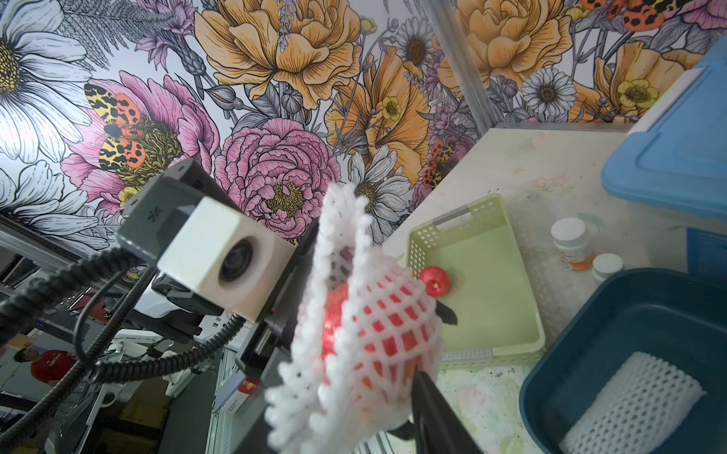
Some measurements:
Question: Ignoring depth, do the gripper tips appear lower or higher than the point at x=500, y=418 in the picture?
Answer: higher

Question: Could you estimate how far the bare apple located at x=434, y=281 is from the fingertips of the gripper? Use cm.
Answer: 44.8 centimetres

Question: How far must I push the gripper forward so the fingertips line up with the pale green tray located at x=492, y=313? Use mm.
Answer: 290 millimetres

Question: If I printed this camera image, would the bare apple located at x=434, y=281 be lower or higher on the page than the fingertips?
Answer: higher

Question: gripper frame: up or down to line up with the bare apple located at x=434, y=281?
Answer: down

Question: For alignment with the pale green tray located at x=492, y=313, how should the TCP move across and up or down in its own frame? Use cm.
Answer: right: 24.1 centimetres, then down: 23.0 centimetres

